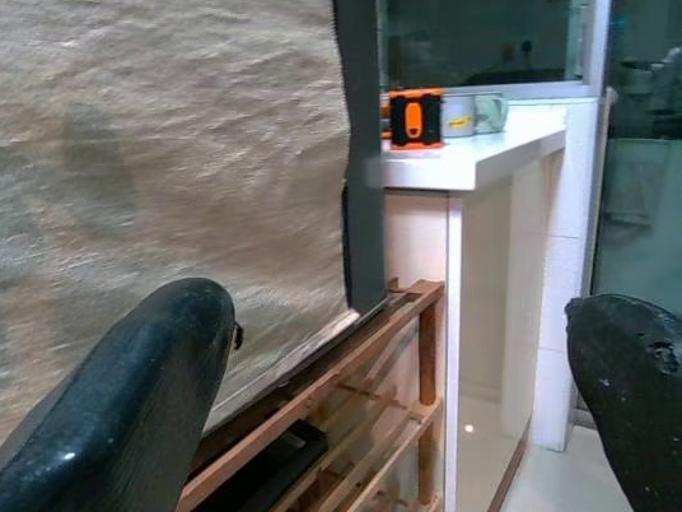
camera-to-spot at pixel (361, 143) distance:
19.4 inches
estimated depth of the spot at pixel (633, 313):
3.1 inches
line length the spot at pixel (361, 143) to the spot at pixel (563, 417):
32.6 inches
